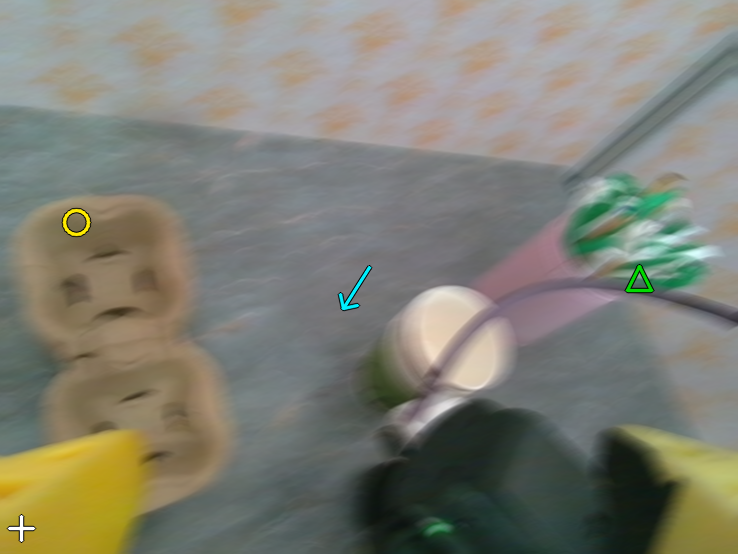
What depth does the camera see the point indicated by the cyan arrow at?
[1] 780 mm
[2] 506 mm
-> 2
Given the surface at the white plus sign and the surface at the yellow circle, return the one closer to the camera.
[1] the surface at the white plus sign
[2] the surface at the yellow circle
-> 1
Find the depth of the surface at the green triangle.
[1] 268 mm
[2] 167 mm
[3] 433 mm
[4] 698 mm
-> 3
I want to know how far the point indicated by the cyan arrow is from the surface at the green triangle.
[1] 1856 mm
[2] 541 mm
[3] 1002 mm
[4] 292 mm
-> 4
